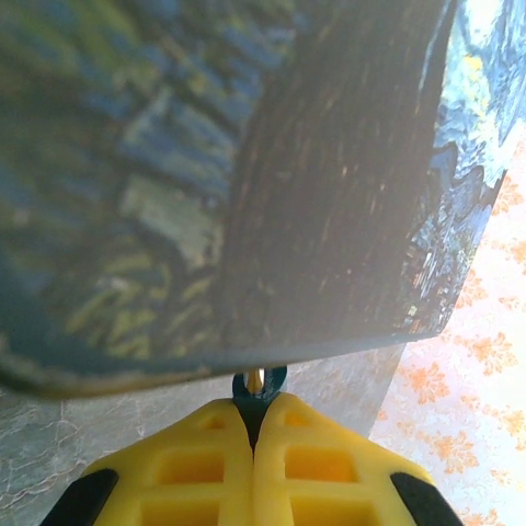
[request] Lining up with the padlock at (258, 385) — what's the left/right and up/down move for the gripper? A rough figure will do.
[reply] Right: 0 cm, then up: 1 cm
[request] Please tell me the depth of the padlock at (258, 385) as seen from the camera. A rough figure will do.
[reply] 9 cm
